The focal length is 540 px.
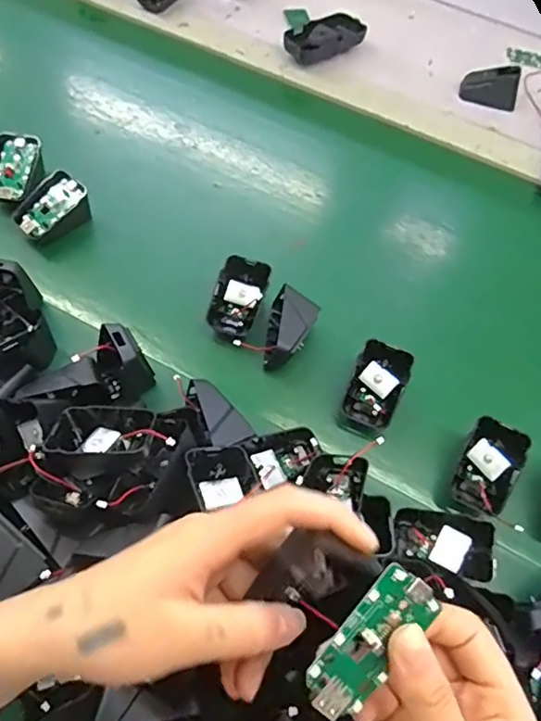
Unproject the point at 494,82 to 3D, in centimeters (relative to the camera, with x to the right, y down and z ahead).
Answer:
(27.4, -34.0, 66.2)

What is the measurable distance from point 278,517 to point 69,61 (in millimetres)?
1069

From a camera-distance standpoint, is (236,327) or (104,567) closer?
(104,567)

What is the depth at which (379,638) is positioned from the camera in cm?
22.2

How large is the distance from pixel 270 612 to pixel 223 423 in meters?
0.18

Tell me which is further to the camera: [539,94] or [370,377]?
[539,94]

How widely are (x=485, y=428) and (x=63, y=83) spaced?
1.04 metres

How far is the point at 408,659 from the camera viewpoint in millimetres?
217

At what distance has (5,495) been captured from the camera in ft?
1.28

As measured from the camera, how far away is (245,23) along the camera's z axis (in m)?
0.73

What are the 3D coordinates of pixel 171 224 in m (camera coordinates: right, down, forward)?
(-0.107, -0.147, 0.588)

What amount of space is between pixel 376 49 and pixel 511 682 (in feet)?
2.42

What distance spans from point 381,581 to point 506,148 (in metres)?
0.59

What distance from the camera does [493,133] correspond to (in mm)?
654

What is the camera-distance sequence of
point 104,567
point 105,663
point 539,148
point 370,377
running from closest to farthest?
1. point 105,663
2. point 104,567
3. point 370,377
4. point 539,148

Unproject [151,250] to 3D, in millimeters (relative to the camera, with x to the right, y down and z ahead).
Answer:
(-129, -119, 585)

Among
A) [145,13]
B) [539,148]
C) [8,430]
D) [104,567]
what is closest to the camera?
[104,567]

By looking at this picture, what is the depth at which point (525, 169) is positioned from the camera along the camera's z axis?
610mm

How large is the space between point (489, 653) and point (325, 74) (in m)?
0.67

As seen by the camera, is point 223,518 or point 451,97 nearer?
point 223,518

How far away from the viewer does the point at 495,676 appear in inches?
9.21

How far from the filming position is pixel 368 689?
223 millimetres

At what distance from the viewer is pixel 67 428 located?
377 millimetres
